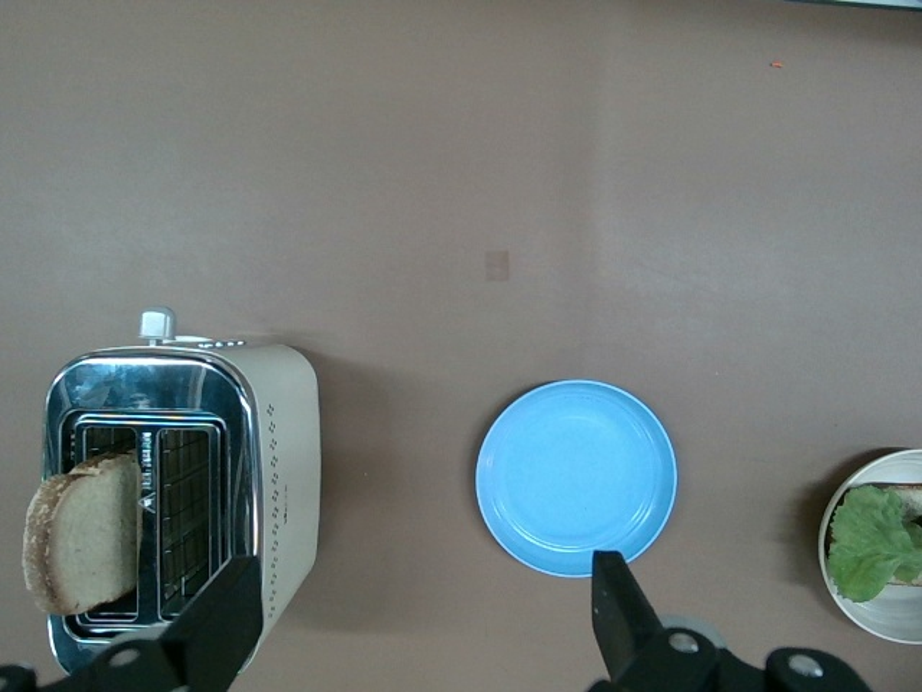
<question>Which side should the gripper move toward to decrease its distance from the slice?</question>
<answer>left</answer>
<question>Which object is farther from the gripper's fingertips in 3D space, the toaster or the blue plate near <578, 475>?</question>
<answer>the blue plate</answer>
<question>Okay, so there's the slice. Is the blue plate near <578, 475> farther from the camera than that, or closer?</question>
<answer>farther</answer>
